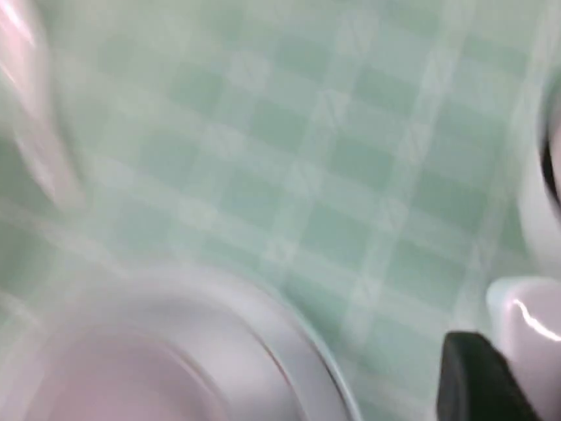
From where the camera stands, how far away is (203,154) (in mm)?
353

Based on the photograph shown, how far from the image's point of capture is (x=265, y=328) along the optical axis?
31.3cm

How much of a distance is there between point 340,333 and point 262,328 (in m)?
0.042

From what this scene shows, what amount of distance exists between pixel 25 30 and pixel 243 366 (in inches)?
10.16

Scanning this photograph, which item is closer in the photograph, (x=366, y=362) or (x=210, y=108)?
(x=366, y=362)

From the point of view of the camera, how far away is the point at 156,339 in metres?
0.302

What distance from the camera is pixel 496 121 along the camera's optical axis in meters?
0.342

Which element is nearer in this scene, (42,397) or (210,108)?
(42,397)

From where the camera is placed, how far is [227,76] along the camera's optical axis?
0.365 metres

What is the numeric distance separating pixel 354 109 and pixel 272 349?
0.150m

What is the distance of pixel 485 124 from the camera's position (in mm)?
343

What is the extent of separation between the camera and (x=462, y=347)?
10.1cm

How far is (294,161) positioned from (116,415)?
0.166 meters

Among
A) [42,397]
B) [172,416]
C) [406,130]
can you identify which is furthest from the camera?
[406,130]

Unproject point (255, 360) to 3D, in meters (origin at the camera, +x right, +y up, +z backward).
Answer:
(-0.013, -0.075, -0.296)

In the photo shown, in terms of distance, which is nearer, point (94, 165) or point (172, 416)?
point (172, 416)

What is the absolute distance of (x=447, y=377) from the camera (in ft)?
0.318

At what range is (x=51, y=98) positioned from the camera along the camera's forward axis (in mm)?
373

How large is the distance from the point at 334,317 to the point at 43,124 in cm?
21.2

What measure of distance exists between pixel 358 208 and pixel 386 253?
1.20 inches

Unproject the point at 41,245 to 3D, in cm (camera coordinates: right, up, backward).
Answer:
(-13.7, -2.0, -34.6)

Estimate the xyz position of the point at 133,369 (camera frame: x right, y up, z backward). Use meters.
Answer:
(-0.074, -0.080, -0.299)

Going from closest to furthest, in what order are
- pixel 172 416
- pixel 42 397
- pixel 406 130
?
pixel 172 416 → pixel 42 397 → pixel 406 130
